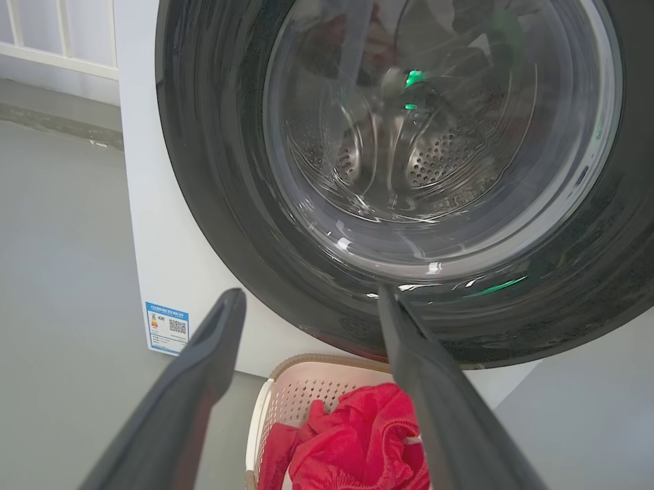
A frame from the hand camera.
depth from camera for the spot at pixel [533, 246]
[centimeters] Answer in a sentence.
Measured from the camera, the spot at pixel [533, 246] is 33.7 cm away.
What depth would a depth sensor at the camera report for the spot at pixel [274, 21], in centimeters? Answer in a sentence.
The camera sees the spot at pixel [274, 21] at a depth of 26.1 cm.
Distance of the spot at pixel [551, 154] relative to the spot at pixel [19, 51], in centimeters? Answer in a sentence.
The spot at pixel [19, 51] and the spot at pixel [551, 154] are 143.2 cm apart.
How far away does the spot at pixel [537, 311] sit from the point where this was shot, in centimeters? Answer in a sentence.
The depth of the spot at pixel [537, 311] is 34.0 cm.
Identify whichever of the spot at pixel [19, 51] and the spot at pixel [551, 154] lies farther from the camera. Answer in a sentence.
In this photo, of the spot at pixel [19, 51] and the spot at pixel [551, 154], the more distant one is the spot at pixel [19, 51].
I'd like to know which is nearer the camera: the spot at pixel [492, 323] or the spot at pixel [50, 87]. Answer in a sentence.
The nearer to the camera, of the spot at pixel [492, 323] and the spot at pixel [50, 87], is the spot at pixel [492, 323].
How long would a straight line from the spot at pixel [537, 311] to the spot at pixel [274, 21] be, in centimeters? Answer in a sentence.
The estimated distance from the spot at pixel [274, 21] to the spot at pixel [537, 311] is 36.4 cm.
